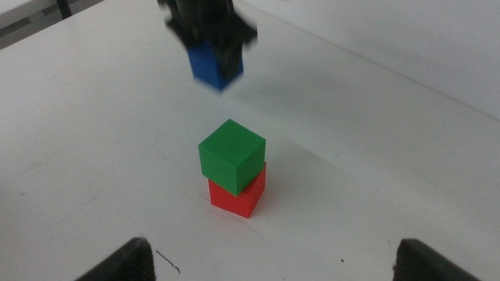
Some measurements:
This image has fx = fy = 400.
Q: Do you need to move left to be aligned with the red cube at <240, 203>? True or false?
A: true
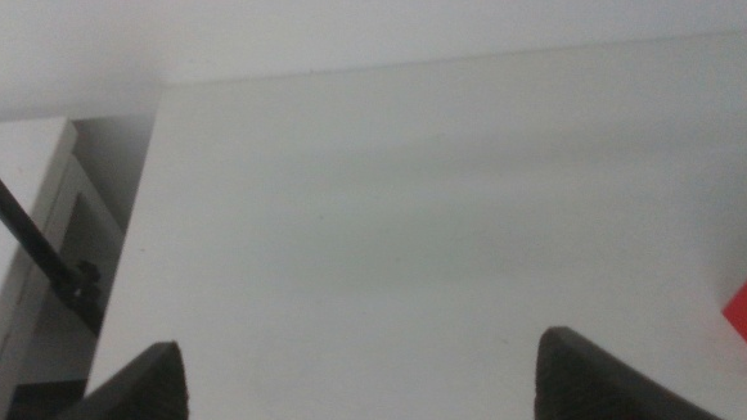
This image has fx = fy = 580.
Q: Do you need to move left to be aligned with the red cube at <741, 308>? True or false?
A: false
